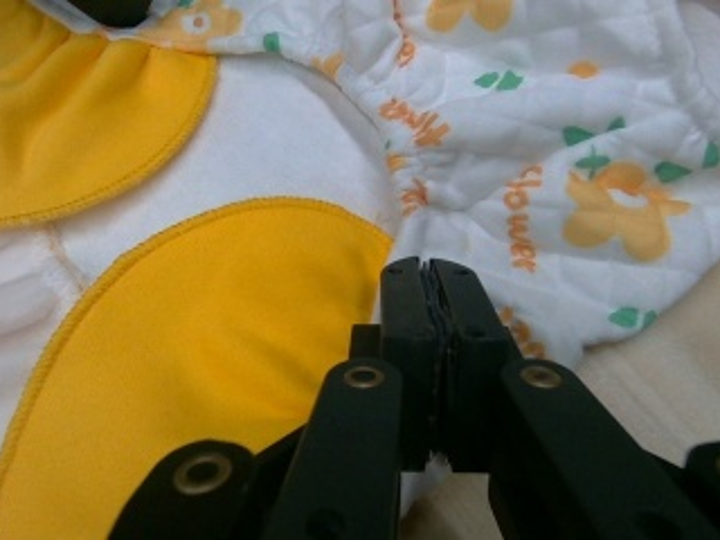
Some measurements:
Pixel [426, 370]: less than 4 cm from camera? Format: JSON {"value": false}
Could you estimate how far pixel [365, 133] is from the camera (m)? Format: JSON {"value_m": 0.119}
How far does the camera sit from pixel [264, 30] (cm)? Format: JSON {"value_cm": 14.0}
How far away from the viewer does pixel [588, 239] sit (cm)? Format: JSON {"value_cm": 9.6}
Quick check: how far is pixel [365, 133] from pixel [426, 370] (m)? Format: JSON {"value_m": 0.067}
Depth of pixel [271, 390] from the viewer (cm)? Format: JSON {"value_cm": 8.6}
